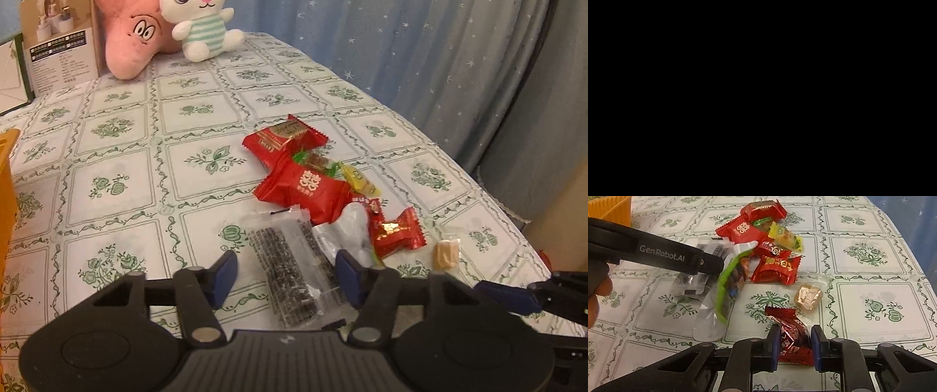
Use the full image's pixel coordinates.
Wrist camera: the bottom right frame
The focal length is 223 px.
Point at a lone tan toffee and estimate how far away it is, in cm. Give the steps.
Pixel: (808, 297)
Edge pixels: (796, 294), (819, 302)
Apparent span = sqrt((819 - 796)^2 + (302 - 294)^2) = 24 px
Physical span: about 2.3 cm
Distance from the camera = focal length * physical span / apparent span = 223 * 2.3 / 24 = 21.4 cm
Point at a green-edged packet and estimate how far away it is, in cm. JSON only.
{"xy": [730, 282], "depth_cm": 19.6}
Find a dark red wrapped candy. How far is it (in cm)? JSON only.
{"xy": [792, 333], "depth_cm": 13.7}
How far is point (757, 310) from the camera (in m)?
0.201
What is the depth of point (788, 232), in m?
0.269
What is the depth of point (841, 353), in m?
0.091
